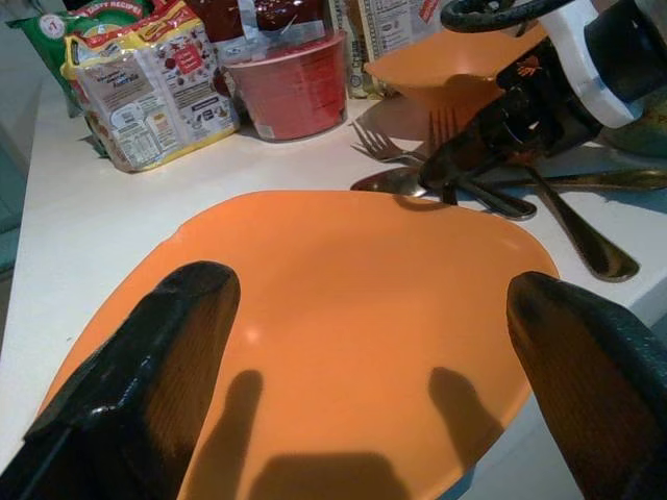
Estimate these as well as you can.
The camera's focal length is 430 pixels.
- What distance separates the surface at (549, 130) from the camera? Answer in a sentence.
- The z-distance from the camera to the surface at (549, 130) is 23.0 centimetres.
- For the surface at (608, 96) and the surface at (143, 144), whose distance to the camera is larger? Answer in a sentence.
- When the surface at (608, 96) and the surface at (143, 144) are compared by camera distance, the farther is the surface at (143, 144).
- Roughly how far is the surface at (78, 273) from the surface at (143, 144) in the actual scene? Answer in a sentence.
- Taking depth into account, the surface at (78, 273) and the surface at (143, 144) are 19.2 centimetres apart.
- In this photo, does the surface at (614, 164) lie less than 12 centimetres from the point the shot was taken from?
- Nope
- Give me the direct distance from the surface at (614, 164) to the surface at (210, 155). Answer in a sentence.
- The distance from the surface at (614, 164) to the surface at (210, 155) is 36.9 centimetres.
